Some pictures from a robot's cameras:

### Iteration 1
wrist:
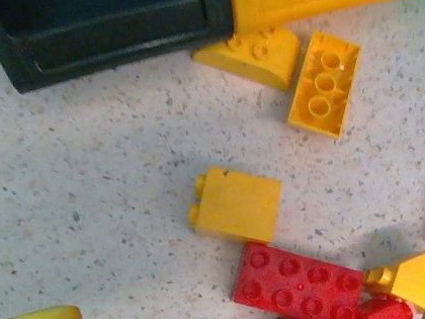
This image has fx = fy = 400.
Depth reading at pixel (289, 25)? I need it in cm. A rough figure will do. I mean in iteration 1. 27 centimeters or so.

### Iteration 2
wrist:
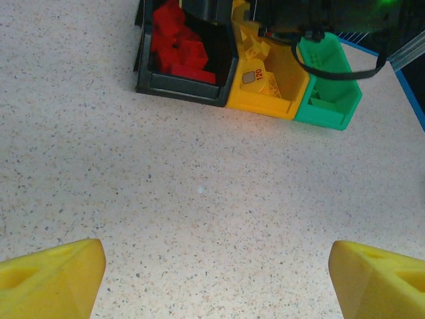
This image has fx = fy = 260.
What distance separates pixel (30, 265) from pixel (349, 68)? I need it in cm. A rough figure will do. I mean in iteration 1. Roughly 21 centimeters.
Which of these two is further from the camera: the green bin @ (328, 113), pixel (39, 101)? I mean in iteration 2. The green bin @ (328, 113) sits farther back.
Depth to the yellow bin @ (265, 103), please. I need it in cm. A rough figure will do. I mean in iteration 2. I'd say 38 centimeters.
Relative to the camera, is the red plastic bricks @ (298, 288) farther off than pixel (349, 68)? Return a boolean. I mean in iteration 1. false
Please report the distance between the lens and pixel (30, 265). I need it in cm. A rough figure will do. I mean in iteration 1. 21 centimeters.
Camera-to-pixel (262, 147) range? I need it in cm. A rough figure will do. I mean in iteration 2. Somewhere near 39 centimeters.
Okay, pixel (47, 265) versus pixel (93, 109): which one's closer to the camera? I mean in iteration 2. Pixel (47, 265) is nearer the lens.
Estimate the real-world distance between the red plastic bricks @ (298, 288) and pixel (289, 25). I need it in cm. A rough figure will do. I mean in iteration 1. Estimated: 17 centimeters.
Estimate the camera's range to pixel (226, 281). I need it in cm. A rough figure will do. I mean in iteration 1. Around 21 centimeters.
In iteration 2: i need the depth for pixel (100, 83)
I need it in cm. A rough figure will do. It's about 32 centimeters away.
